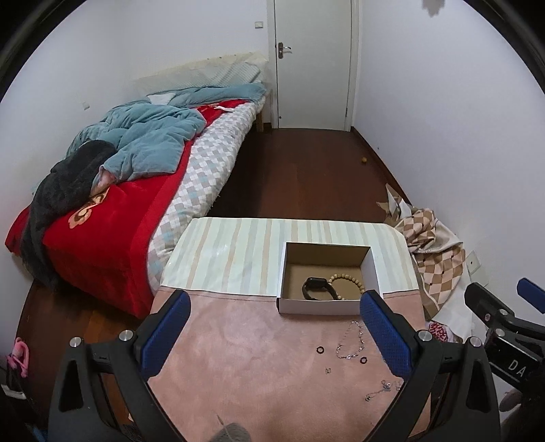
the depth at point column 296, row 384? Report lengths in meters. 0.277 m from the camera.
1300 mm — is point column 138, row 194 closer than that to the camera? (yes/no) Yes.
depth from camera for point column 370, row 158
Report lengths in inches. Roughly 67.2 in.
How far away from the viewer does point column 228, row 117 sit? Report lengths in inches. Depth: 44.8 in.
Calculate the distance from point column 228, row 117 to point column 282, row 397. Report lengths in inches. Looks like 53.0 in.
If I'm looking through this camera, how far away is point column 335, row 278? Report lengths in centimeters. Depth: 41.3 cm.
